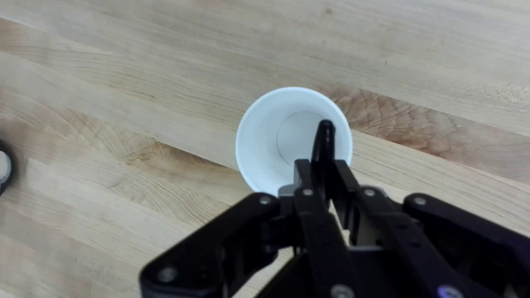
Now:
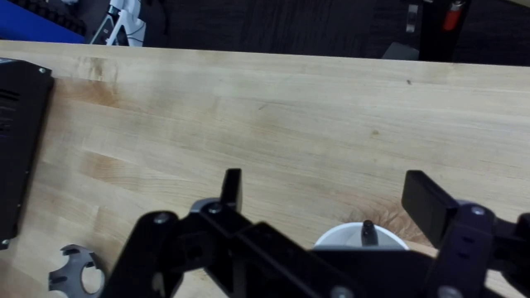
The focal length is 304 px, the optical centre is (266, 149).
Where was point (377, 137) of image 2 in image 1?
[329, 16]
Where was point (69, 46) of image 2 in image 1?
out of view
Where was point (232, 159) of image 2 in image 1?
[167, 32]
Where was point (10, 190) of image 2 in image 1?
out of view
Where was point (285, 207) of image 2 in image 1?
[224, 90]
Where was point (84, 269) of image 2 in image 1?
out of view
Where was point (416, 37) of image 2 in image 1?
out of view
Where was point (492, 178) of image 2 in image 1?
[433, 67]
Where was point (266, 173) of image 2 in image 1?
[204, 50]
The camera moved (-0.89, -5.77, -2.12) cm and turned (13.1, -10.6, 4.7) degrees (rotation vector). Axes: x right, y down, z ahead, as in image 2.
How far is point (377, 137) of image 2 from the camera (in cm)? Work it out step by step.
In image 1: (329, 16)
Lens distortion: small
With the camera's turn undone = (329, 16) rotated by (-13.1, 10.6, -4.7) degrees = (375, 81)
Disparity in y = 81 - 137 = -56 px
Pixels from centre = 81 - 149 = -68 px
Depth = (focal length · move down - pixels from centre · move ahead) / disparity = (304 · (-5.77) - (-68) · (-2.12)) / (-56) = (-1754.08 - 144.16) / (-56) = -1898.24 / (-56) = 33.9 cm
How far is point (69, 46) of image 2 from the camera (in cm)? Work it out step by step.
In image 1: out of view, so can't triangulate
Depth ≈ 59.3 cm
